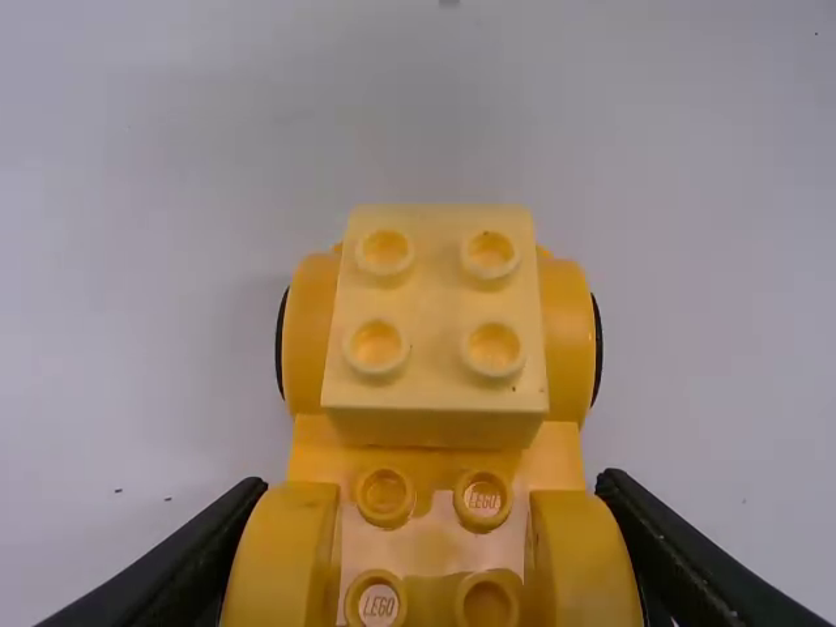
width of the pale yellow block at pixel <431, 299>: 3.2 centimetres
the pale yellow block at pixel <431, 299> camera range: 8.0 centimetres
